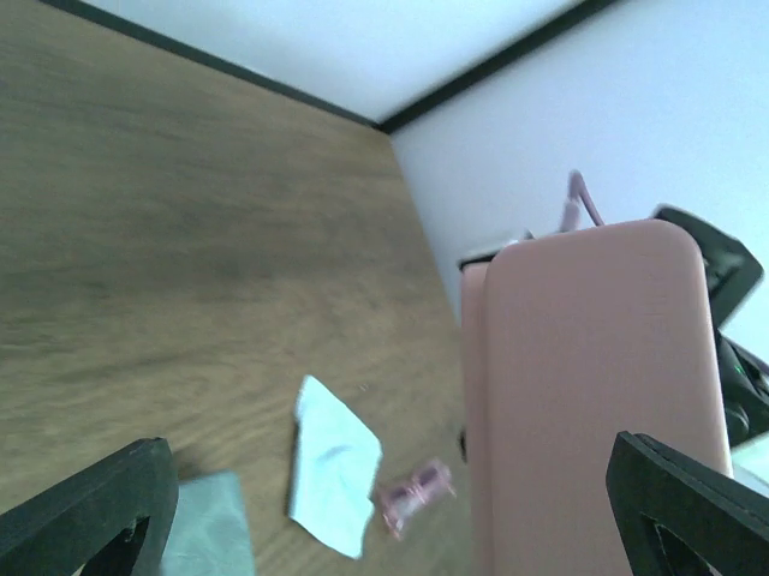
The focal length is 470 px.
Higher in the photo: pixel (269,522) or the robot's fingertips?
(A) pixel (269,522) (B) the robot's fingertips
(B)

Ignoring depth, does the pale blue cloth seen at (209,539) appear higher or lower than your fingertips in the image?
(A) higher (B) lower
(B)

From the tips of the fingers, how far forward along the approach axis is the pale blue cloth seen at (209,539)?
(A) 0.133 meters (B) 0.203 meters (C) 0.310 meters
(A)

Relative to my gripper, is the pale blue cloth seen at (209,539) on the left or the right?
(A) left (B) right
(A)

